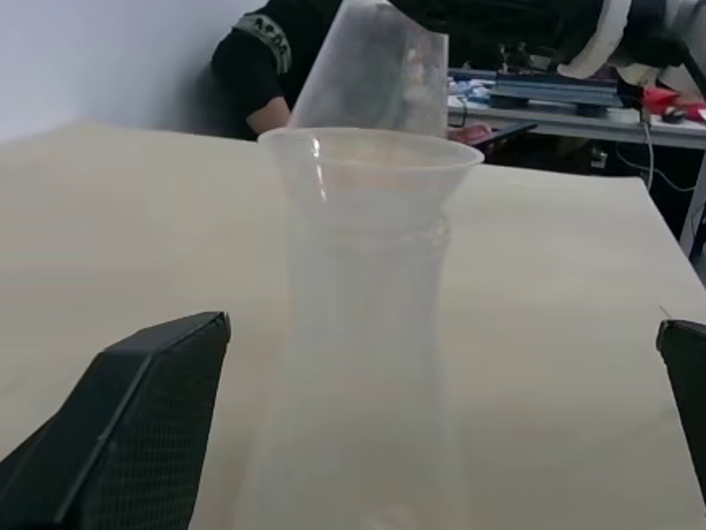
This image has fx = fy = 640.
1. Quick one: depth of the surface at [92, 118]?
approximately 87.1 cm
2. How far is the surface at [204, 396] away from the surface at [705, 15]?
approximately 30.8 cm
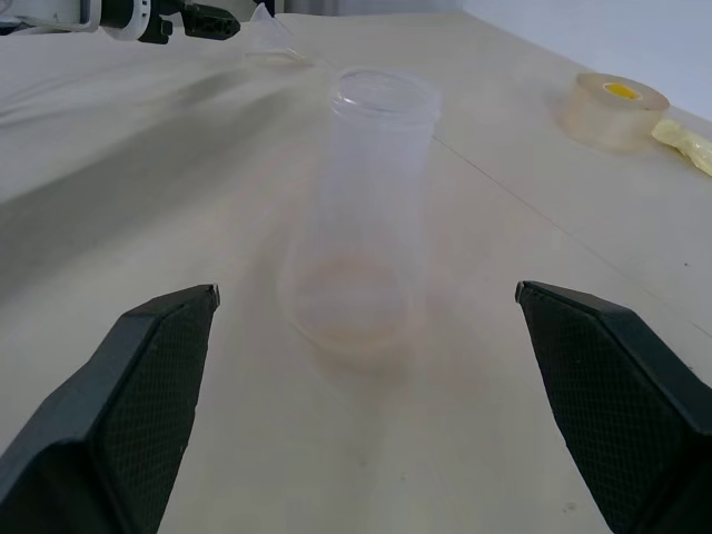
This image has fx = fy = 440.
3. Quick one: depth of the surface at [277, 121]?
approximately 42.6 cm
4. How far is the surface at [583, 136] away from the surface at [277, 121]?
approximately 33.2 cm
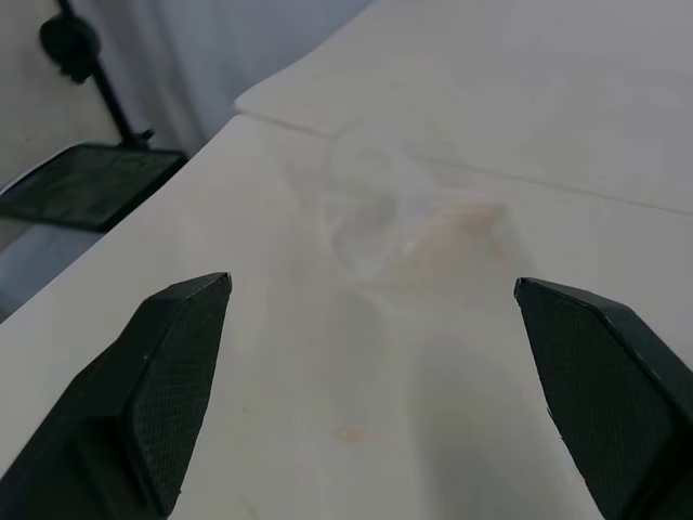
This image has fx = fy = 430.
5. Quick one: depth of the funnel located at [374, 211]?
approximately 20.7 cm
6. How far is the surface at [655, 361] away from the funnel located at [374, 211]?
approximately 15.2 cm
